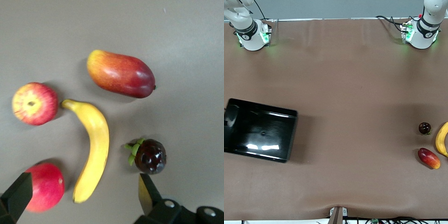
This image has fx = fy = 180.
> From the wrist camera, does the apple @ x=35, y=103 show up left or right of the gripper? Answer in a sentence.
The answer is left.
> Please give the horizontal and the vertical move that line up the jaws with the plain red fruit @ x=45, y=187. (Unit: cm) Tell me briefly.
About 7.2 centimeters left and 6.5 centimeters down.
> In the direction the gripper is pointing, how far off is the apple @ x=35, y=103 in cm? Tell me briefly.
Something like 11.7 centimeters.
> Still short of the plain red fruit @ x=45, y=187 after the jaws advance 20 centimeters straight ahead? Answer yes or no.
No
